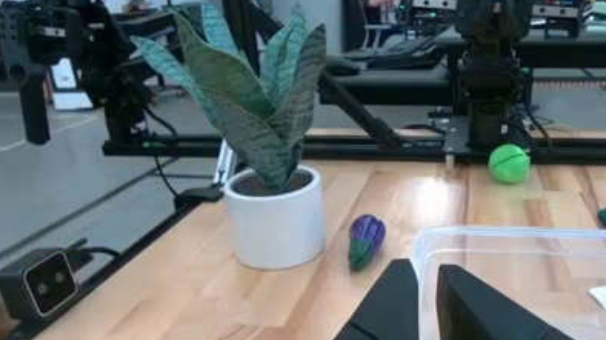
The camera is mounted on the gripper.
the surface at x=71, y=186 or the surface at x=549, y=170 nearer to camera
Going with the surface at x=549, y=170.
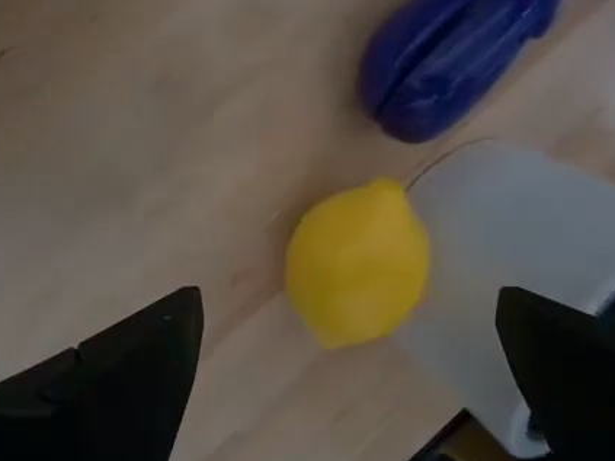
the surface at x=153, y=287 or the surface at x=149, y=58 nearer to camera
Going with the surface at x=149, y=58.
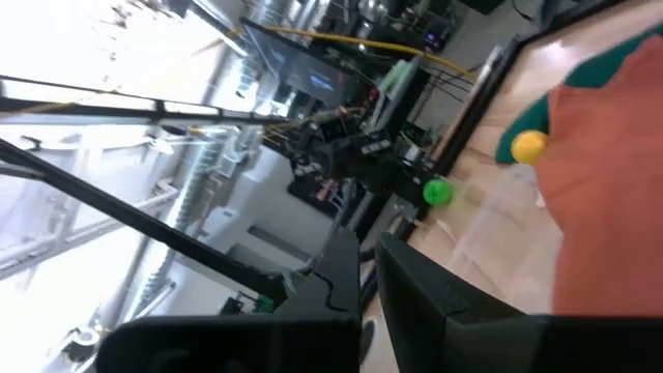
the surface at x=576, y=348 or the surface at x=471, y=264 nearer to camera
Going with the surface at x=576, y=348.
